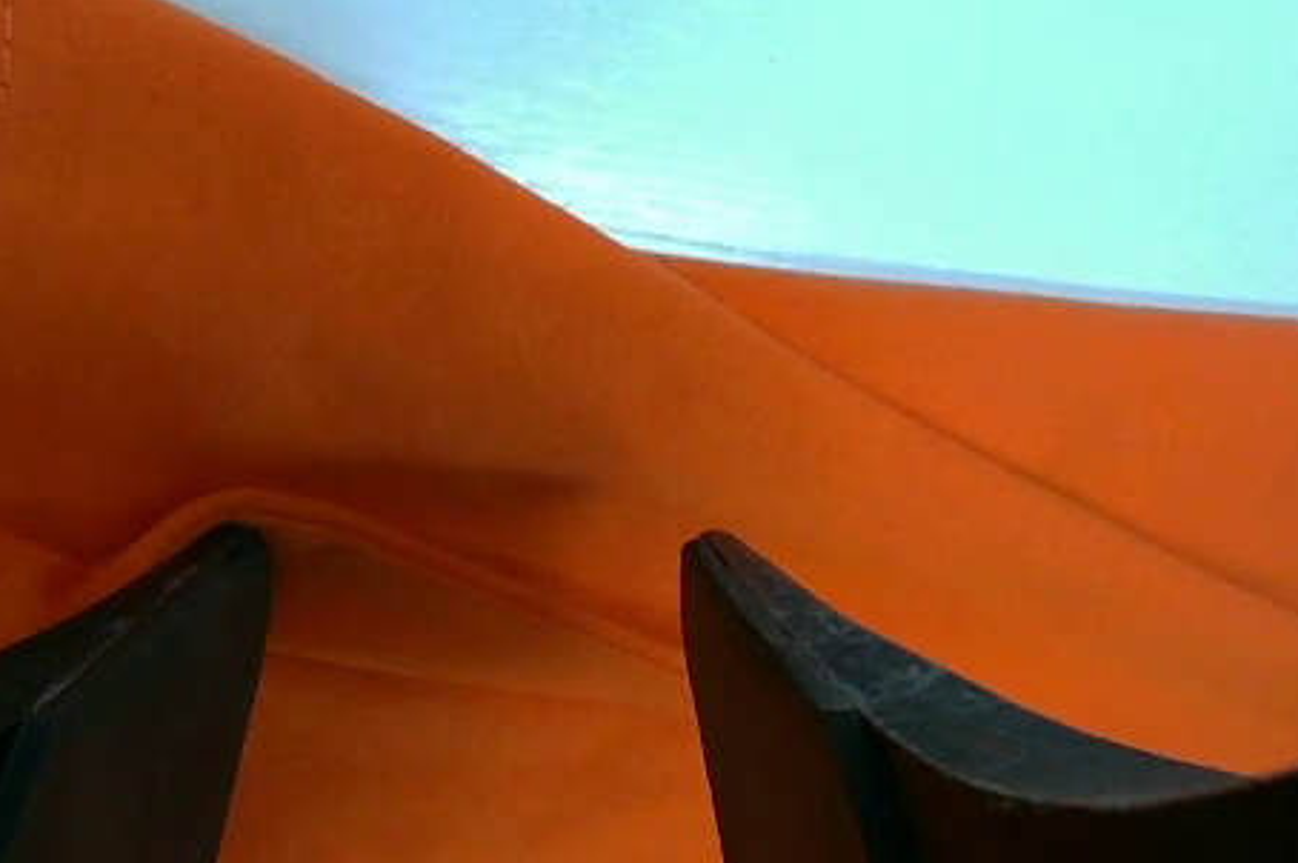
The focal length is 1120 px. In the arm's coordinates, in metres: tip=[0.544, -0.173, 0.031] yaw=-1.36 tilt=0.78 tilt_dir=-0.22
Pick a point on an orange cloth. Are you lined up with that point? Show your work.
Orange cloth: at (295, 350)
Going straight down, the gripper lands at: (439, 528)
Error right in the picture ≈ -0.020 m
Error up in the picture ≈ 0.028 m
Picture right, in the arm's axes = (cos(yaw), sin(yaw)) = (cos(-1.36), sin(-1.36)) = (0.209, -0.978)
Picture up, in the arm's axes = (-sin(yaw), cos(yaw)) = (0.978, 0.209)
Move = error right · picture right + error up · picture up = -0.020 · (0.209, -0.978) + 0.028 · (0.978, 0.209) = (0.023, 0.025) m
Target = tip + move = (0.544, -0.173) + (0.023, 0.025) = (0.567, -0.148) m
Length of the move = √(0.023² + 0.025²) = 0.034 m
Lined up (within 0.02 m)? 0.034 ≥ 0.02, so no
